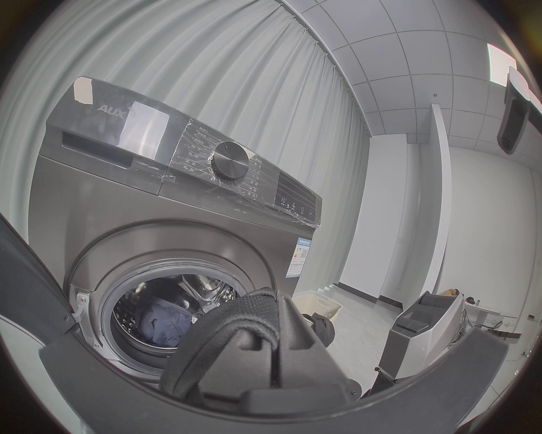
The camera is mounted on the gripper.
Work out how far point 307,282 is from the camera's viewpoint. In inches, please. 60.3 inches
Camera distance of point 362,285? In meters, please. 1.926 meters
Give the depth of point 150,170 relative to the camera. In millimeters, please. 148 millimeters
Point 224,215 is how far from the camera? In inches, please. 9.0 inches
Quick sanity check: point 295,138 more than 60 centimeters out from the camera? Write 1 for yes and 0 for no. 1
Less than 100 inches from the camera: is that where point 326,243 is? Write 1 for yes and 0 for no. 1
